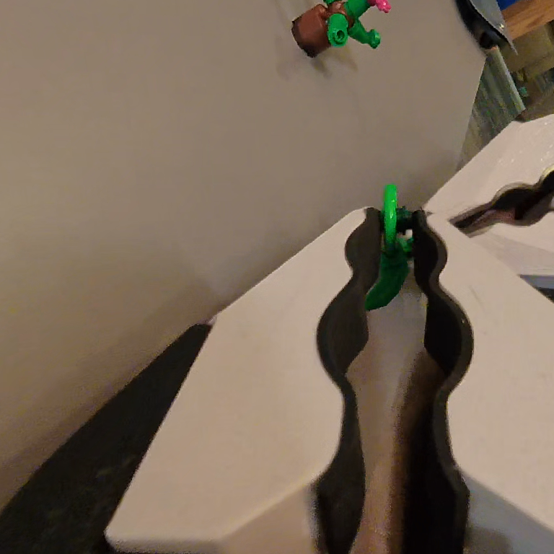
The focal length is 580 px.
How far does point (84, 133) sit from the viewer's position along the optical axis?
0.468ft

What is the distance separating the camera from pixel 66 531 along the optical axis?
0.07 m

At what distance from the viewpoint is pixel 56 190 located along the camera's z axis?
13.2 centimetres

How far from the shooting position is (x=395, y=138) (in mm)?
279

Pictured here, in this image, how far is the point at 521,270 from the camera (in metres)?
0.17

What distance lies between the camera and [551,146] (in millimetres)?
184

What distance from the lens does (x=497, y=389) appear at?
0.08 metres

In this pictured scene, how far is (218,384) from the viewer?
0.09 m
